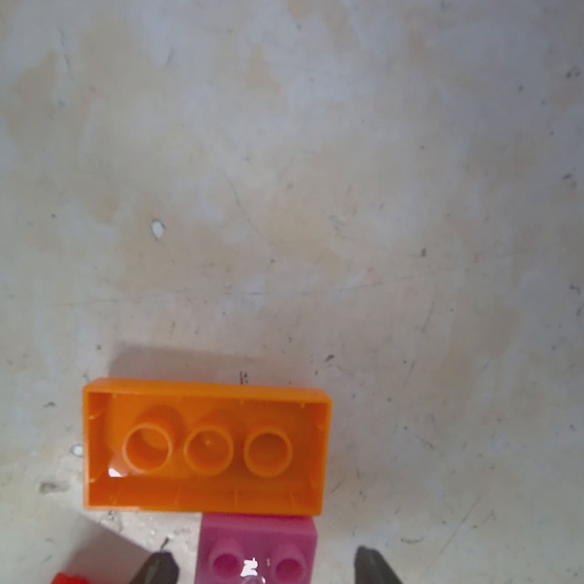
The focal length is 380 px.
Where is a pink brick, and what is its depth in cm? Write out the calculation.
Location: (258, 551)
Endpoints: (196, 572), (309, 583)
Apparent size = √((309 - 196)² + (583 - 572)²) = 114 px
Physical size ≈ 3.0 cm
Depth = focal length × physical size / apparent size = 380 × 3.0 / 114 = 10.0 cm
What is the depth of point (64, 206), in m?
0.101
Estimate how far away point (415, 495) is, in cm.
12.1
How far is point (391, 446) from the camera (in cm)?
11.8
